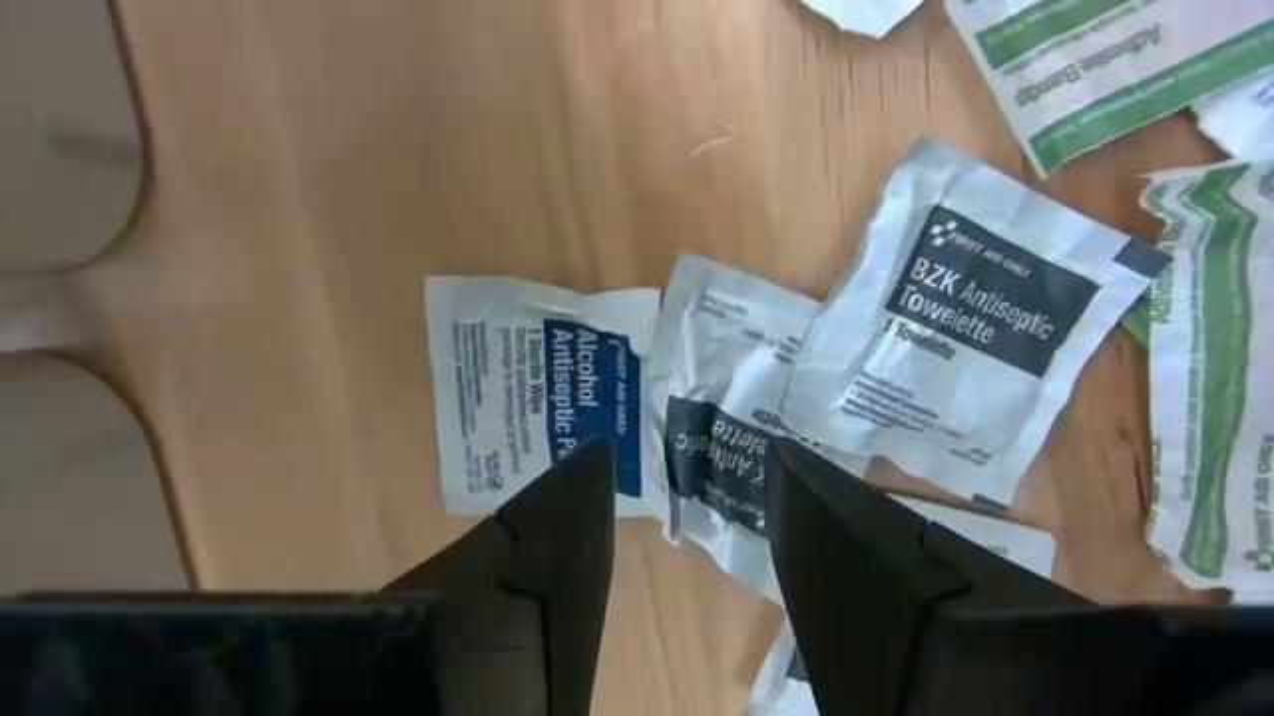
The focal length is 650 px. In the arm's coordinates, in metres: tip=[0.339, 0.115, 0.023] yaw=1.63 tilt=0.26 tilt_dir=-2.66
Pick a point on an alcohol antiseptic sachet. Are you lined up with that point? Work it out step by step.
Alcohol antiseptic sachet: pixel (532, 388)
Going straight down, the gripper lands at: (703, 453)
Gap right in the image ≈ -0.032 m
Gap up in the image ≈ 0.013 m
Image right, in the arm's axes = (cos(yaw), sin(yaw)) = (cos(1.63), sin(1.63)) = (-0.059, 0.998)
Image up, in the arm's axes = (-sin(yaw), cos(yaw)) = (-0.998, -0.059)
Move = gap right · image right + gap up · image up = -0.032 · (-0.059, 0.998) + 0.013 · (-0.998, -0.059) = (-0.011, -0.033) m
Goal = tip + move = (0.339, 0.115) + (-0.011, -0.033) = (0.328, 0.082) m
Length of the move = √((-0.011)² + (-0.033)²) = 0.035 m
Lined up (within 0.02 m)? 0.035 ≥ 0.02, so no
